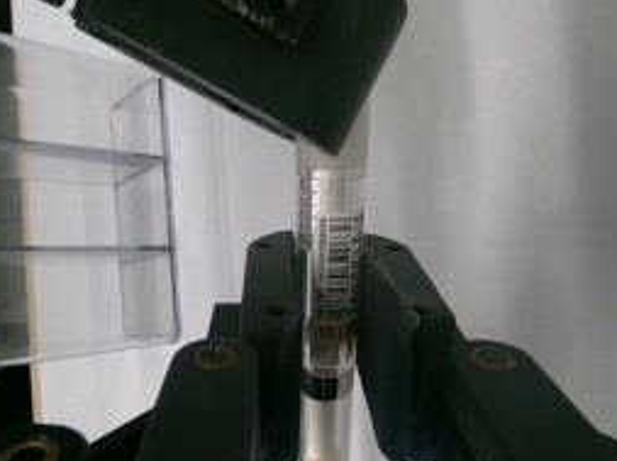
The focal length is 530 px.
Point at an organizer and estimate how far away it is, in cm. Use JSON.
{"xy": [25, 145], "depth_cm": 20.3}
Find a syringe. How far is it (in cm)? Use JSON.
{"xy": [330, 174], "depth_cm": 8.1}
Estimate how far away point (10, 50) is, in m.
0.20
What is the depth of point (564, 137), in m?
0.12
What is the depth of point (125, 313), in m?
0.23
